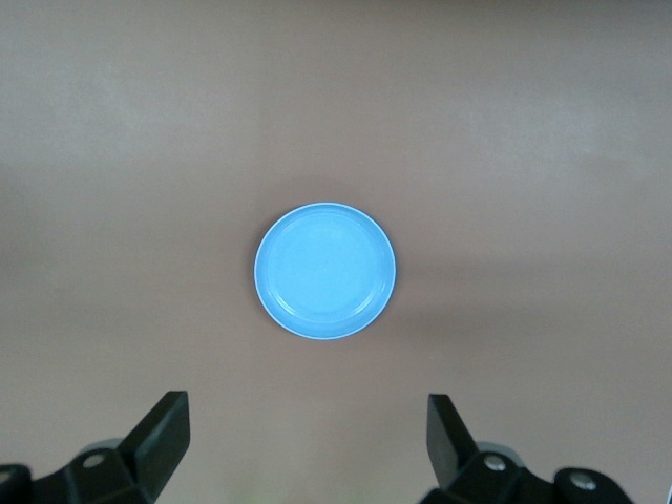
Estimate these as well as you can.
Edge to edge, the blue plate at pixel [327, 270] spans 20 cm.
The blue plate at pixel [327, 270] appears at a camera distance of 59 cm.
